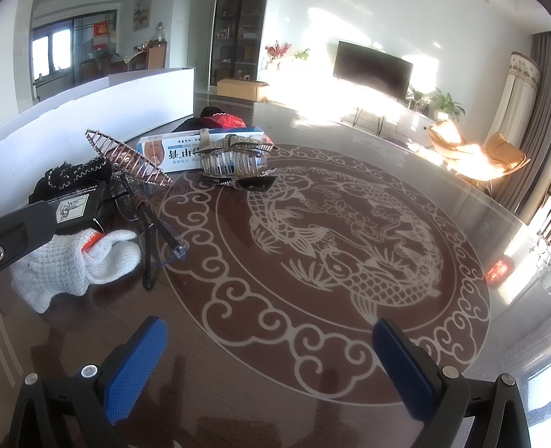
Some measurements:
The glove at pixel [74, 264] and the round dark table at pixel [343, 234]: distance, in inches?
Around 8.2 inches.
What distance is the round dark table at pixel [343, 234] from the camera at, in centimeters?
Around 21.1 centimeters.
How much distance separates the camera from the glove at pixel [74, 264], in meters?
Around 0.108 meters.
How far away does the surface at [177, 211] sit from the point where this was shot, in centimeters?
Around 20.6 centimeters.
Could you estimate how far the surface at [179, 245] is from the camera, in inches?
Around 5.6 inches.
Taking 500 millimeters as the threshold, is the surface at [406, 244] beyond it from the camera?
No.
